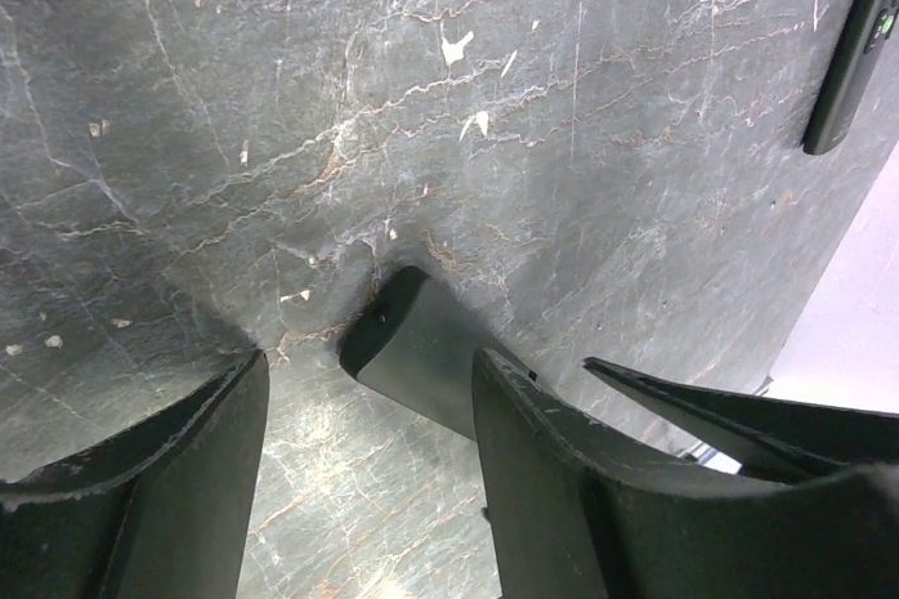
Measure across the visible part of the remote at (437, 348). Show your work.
Actual span ≈ 3.9 cm
Edges: (396, 402), (468, 309)
Span in the image = √((468 − 396)² + (402 − 309)²) = 118 px
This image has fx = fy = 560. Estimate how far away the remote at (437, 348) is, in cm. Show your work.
Distance from the camera = focal length × actual span ÷ span in the image = 560 × 3.9 ÷ 118 = 18.5 cm
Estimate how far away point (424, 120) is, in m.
0.15
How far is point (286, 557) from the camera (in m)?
0.20
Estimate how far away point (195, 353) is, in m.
0.14
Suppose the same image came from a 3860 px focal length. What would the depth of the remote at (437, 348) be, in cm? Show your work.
Distance from the camera = focal length × actual span ÷ span in the image = 3860 × 3.9 ÷ 118 = 127.6 cm
